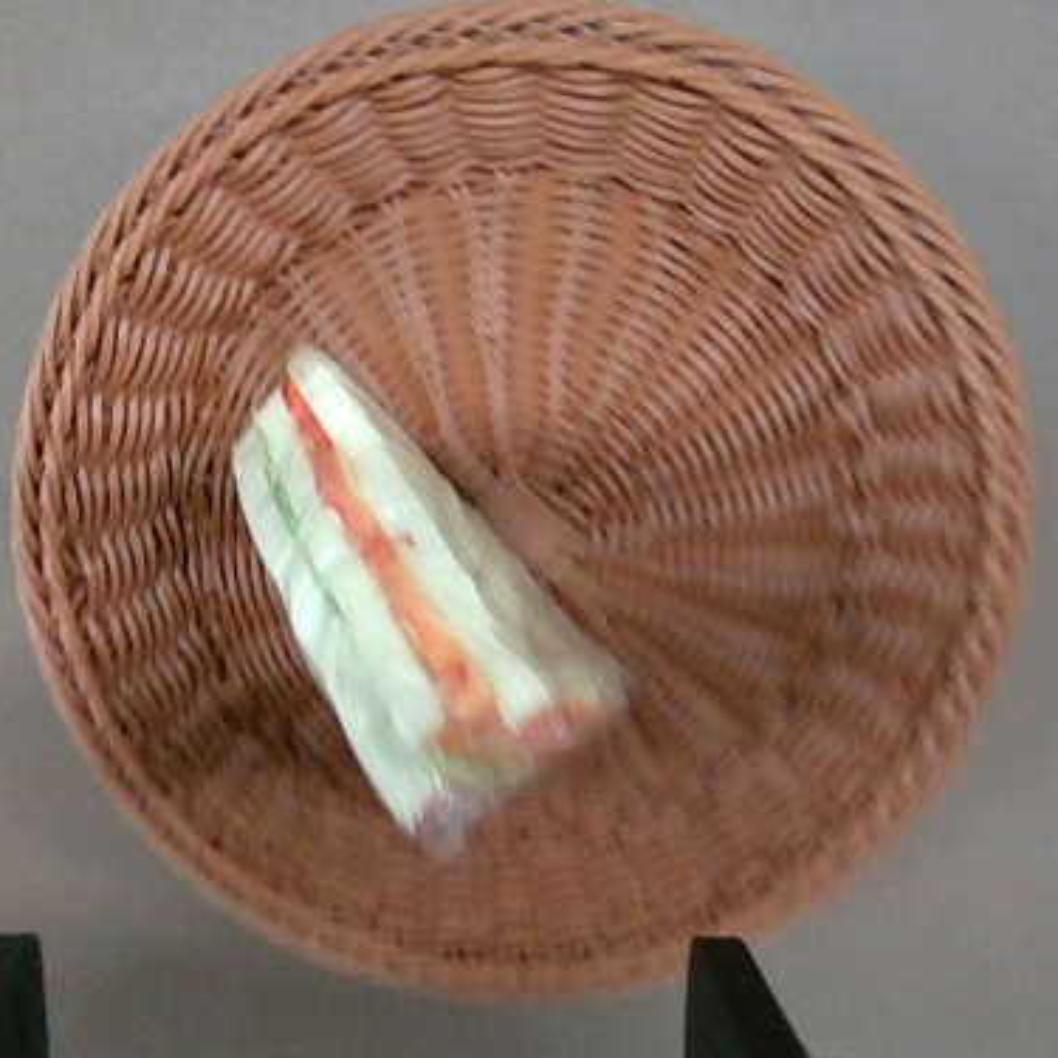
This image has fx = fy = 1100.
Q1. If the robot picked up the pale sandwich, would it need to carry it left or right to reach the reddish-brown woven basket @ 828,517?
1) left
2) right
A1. 2

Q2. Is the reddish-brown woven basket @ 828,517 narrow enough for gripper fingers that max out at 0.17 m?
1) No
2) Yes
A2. 1

